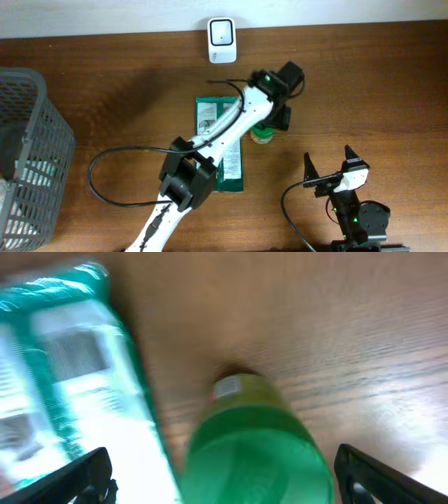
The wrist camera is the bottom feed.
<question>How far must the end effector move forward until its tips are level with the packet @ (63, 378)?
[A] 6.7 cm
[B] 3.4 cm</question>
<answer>A</answer>
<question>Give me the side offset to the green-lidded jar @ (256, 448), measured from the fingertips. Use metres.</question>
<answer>right: 0.013 m</answer>
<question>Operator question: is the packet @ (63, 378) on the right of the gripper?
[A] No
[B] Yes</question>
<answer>A</answer>
